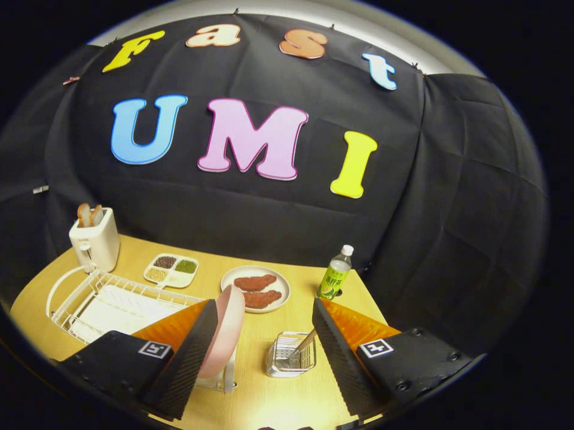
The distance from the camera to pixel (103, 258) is 35.4 centimetres.
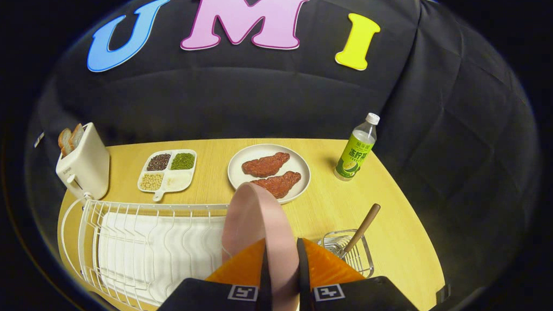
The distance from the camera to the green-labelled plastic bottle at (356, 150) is 36.7 centimetres.
